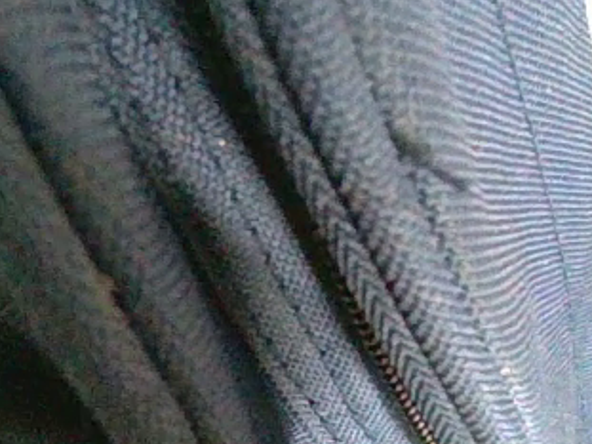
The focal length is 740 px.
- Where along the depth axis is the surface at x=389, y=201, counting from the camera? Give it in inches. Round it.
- about 3 inches
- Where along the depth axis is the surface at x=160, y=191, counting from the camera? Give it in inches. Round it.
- about 3 inches
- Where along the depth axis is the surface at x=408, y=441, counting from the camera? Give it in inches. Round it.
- about 4 inches
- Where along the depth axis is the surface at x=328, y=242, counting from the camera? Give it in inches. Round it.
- about 3 inches
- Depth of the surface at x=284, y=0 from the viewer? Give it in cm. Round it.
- about 6 centimetres
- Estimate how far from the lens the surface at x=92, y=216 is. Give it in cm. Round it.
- about 6 centimetres
